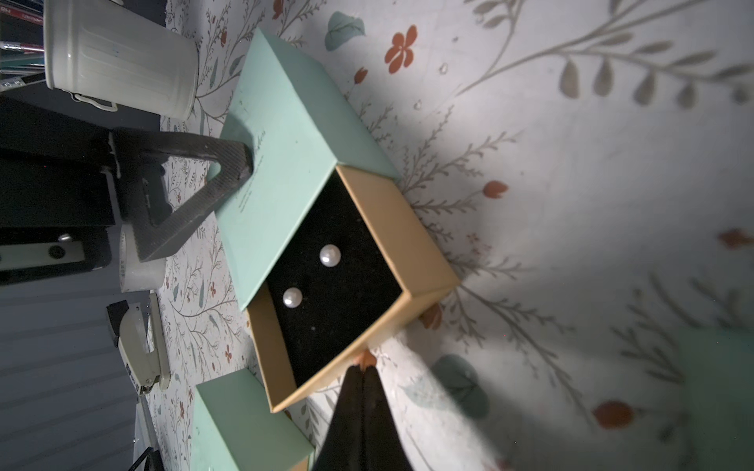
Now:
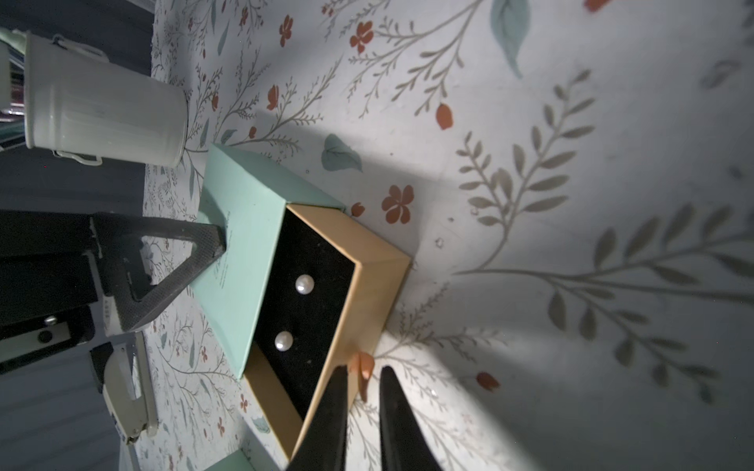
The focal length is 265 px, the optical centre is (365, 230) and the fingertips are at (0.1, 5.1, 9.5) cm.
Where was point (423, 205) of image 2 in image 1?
[426, 38]
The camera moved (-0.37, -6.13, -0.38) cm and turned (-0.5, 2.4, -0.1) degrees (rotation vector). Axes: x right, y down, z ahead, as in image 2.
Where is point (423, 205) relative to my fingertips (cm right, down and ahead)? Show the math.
In image 1: (426, 38)
Lens distortion: small
Corrected for the turn = (426, 38) rotated by (0.5, -2.4, 0.1) degrees = (415, 36)
Disparity in y = 36 - 205 = -169 px
Pixels from centre = 36 - 230 = -194 px
Depth = (focal length · move down - pixels from centre · move ahead) / disparity = (265 · (-6.13) - (-194) · (-0.38)) / (-169) = (-1624.45 - 73.72) / (-169) = -1698.17 / (-169) = 10.0 cm
Right of the camera = (x - centre x) · depth / focal length = (423 - 365) · 10.0 / 265 = 2.2 cm
Down from the camera = (y - centre y) · depth / focal length = (205 - 230) · 10.0 / 265 = -0.9 cm
From the fingertips = (right, down, depth) - fingertips = (2.2, -0.9, 10.0) - (0.1, 5.1, 9.5) = (2.1, -6.0, 0.5) cm
Would the fingertips close on that exact spot? no
